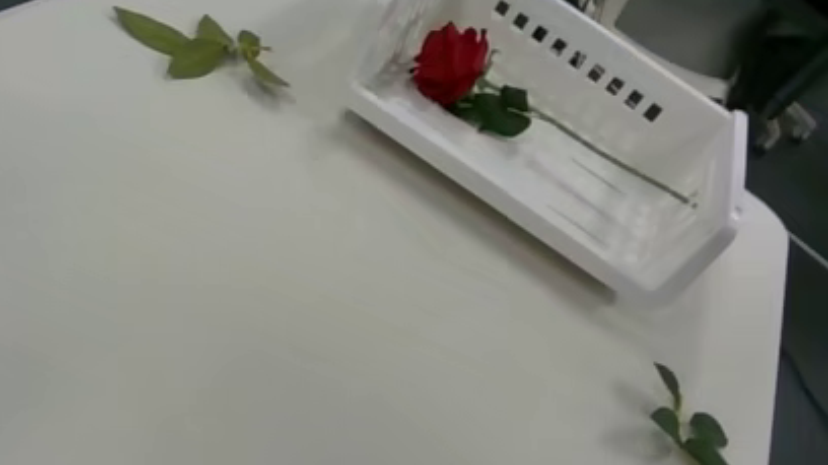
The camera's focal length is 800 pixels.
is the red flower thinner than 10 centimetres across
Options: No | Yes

Yes

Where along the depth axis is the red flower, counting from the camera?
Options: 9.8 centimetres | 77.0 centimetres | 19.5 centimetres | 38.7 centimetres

77.0 centimetres

